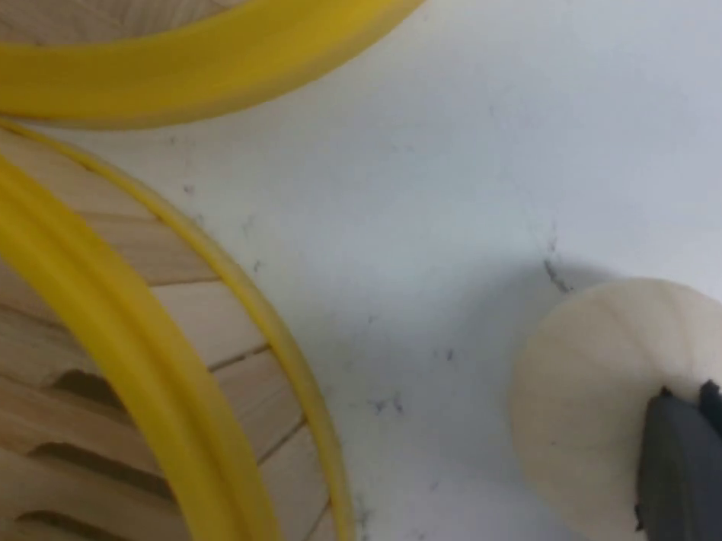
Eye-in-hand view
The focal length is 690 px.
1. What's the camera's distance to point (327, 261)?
166 mm
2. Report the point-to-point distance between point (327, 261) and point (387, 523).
67 mm
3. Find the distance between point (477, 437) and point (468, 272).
40 mm
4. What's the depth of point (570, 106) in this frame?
156 mm
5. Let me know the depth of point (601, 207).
155 mm
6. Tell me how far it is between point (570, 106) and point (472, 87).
23 mm
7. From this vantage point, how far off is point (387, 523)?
172 mm
